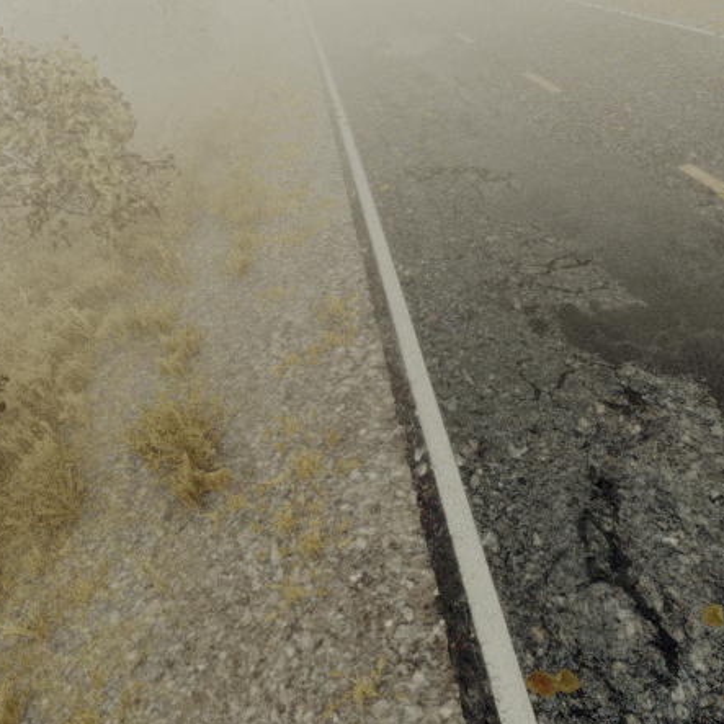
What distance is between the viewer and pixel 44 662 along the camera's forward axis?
3.55m

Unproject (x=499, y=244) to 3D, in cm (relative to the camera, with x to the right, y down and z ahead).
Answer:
(150, -131, 568)

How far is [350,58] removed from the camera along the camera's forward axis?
555 inches

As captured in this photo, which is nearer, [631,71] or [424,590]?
[424,590]

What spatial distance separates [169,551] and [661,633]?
3.14m

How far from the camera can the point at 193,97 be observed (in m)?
14.3

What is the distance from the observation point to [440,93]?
989 cm

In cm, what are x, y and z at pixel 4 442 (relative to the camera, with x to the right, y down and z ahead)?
(-331, 72, 481)

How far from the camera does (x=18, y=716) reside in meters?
3.33

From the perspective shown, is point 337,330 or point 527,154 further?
point 527,154

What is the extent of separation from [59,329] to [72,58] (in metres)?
4.03

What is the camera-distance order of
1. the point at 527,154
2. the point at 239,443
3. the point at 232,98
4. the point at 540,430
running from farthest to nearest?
the point at 232,98, the point at 527,154, the point at 239,443, the point at 540,430

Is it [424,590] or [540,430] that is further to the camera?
[540,430]

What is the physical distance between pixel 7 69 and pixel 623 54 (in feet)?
33.9

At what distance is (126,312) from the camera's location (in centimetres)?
600

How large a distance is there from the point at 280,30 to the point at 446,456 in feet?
78.9

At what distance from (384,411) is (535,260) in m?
2.29

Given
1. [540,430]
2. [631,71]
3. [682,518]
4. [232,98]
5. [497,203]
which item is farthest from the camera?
[232,98]

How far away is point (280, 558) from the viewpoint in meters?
3.77

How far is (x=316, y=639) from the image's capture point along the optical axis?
132 inches

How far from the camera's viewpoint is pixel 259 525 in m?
3.99

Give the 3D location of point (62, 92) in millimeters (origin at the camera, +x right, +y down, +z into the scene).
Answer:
(-4219, -3808, 6891)

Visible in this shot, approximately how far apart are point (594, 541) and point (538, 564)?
0.36m
